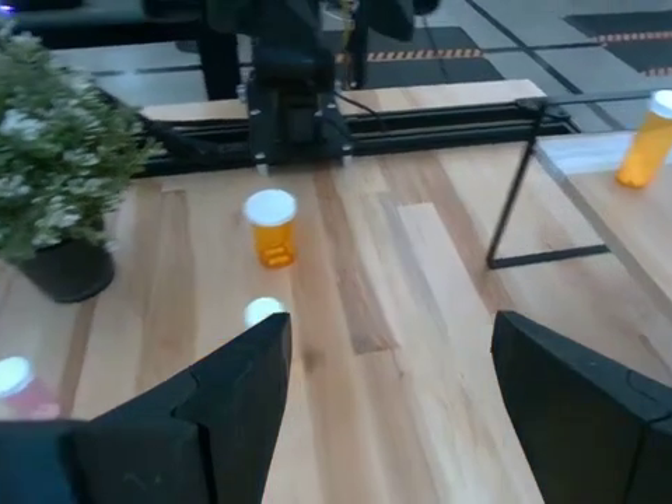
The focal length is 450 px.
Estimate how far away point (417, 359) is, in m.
0.385
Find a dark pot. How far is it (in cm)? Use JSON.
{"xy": [70, 268], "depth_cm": 38.2}
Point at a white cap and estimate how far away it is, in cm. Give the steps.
Location: (269, 207)
Edges: (244, 207), (296, 207)
Size in pixels = 296 − 244 = 52 px
True size ≈ 4.8 cm
Distance = focal length × true size / size in pixels = 450 × 4.8 / 52 = 41.5 cm
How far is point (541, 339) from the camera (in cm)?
8.7
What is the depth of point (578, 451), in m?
0.072
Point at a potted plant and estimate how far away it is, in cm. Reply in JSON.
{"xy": [24, 154], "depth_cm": 29.8}
